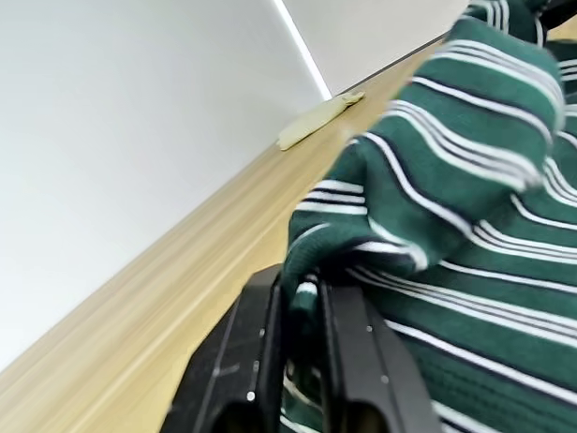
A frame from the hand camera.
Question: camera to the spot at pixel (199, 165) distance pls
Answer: 61.5 cm

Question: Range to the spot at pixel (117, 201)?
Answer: 50.8 cm

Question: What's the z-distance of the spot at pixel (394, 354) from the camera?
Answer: 5.8 cm

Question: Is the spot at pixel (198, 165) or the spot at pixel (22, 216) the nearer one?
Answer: The spot at pixel (22, 216)

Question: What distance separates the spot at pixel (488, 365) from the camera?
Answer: 7.7 cm

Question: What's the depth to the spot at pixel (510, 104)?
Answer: 9.9 cm

